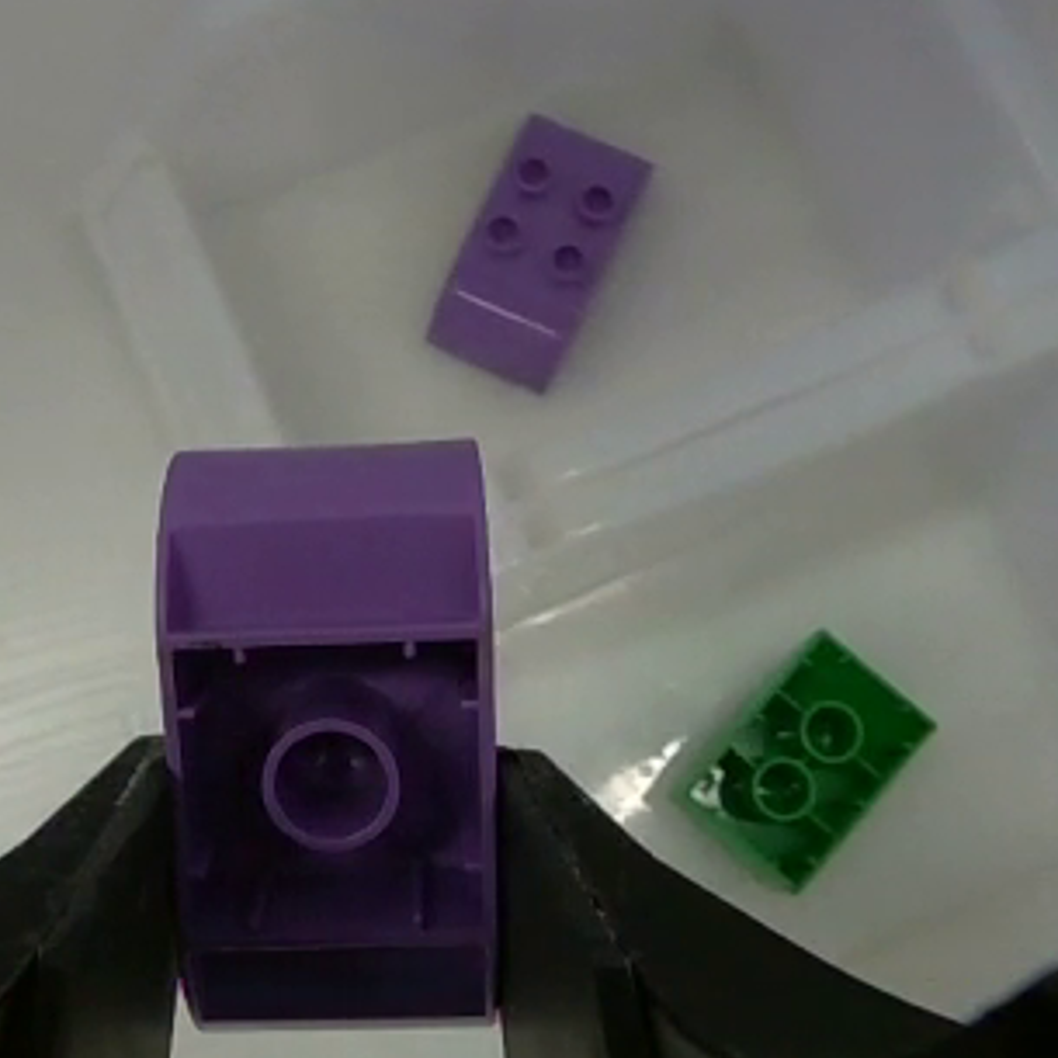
From the camera's view, the space between the green brick at pixel column 809, row 764 and the flat purple brick at pixel column 546, row 251 lies on which side of the green brick at pixel column 809, row 764, right or left?
Left

Suppose the robot is aiming for the flat purple brick at pixel column 546, row 251 but is positioned above the green brick at pixel column 809, row 764 by mistake. To fix this, should it move right or left?
Left

Is the horizontal gap from the tray at pixel column 168, row 279 to the right edge bigger than half the image width?
Yes

